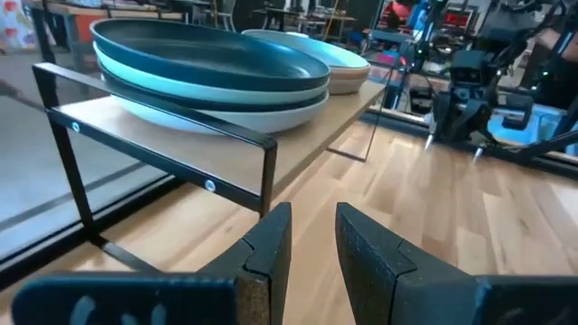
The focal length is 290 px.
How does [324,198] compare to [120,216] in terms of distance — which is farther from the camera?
[324,198]

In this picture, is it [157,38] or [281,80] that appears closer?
[281,80]

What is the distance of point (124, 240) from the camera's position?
1.017 feet

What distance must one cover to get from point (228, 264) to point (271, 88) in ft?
0.483

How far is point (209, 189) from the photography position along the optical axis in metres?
0.176

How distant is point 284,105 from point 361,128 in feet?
1.788

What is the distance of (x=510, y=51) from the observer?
0.445 metres

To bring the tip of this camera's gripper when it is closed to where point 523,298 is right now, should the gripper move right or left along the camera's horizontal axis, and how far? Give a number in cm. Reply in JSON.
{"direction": "right", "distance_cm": 1.9}

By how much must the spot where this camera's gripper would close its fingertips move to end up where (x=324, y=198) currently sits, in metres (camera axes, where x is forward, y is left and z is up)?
(0.319, -0.039, -0.030)

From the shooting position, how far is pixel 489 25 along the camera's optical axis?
1.460 ft

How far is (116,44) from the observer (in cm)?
17.6

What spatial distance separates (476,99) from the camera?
461 mm

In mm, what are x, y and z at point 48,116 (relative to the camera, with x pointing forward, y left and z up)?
(223, 187, 37)

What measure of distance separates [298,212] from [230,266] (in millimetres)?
333

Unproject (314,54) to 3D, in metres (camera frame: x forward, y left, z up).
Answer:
(0.487, -0.040, 0.184)

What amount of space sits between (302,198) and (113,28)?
29.3cm

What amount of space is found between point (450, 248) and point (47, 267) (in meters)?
0.437

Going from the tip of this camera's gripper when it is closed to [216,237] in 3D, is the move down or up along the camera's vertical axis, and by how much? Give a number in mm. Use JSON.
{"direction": "down", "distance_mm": 64}

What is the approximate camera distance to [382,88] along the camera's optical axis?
46.0 centimetres

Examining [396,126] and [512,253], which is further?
[396,126]

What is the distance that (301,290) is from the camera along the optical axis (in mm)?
283

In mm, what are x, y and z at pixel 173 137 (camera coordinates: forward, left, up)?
(209, 84, 20)

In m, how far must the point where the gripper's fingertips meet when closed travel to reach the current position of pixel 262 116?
0.108

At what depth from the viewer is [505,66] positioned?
18.02 inches

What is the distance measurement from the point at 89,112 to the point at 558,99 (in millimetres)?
2094

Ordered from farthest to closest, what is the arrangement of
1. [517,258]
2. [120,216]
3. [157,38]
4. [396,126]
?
[396,126] → [517,258] → [120,216] → [157,38]

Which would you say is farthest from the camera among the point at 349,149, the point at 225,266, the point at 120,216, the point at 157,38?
the point at 349,149
